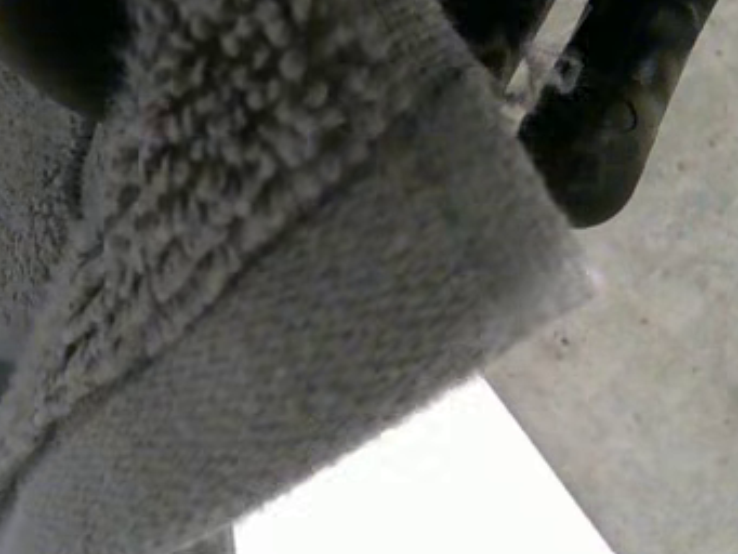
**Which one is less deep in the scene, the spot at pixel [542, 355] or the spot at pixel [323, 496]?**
spot at pixel [323, 496]

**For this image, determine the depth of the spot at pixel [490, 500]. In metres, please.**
0.649

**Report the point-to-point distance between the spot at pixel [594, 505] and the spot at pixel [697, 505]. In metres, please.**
0.081

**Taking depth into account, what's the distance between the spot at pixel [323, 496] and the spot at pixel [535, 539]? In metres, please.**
0.200

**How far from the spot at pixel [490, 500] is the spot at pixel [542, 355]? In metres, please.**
0.151

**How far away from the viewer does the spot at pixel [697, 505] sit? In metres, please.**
0.692

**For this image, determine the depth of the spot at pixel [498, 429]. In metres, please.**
0.730

